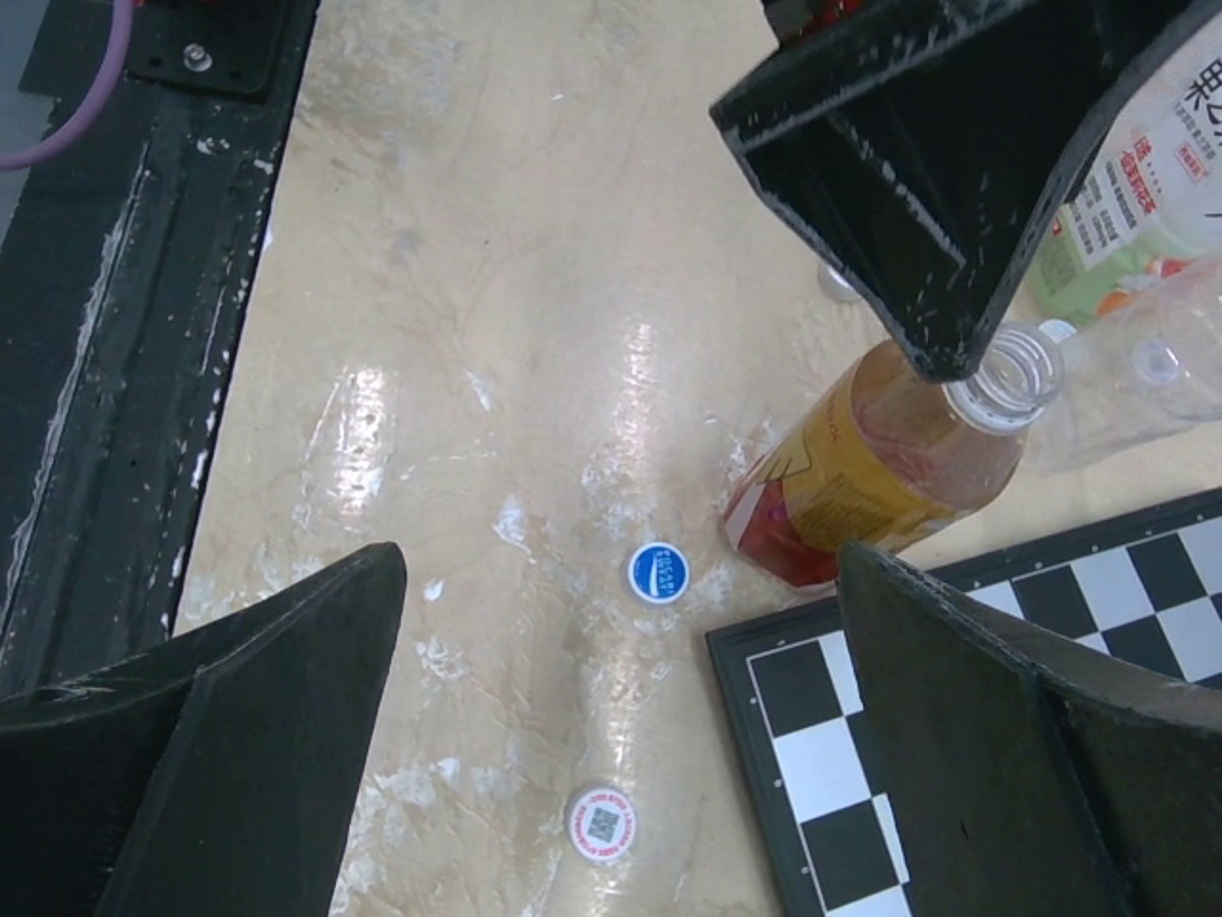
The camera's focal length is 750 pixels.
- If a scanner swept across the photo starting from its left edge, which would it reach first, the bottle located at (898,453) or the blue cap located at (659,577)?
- The blue cap
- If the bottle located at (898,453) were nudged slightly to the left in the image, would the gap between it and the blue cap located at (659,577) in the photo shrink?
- Yes
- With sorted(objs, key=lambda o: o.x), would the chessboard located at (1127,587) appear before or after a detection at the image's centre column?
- After
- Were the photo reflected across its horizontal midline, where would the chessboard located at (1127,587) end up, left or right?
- Right
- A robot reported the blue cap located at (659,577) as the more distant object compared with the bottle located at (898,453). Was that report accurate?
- Yes
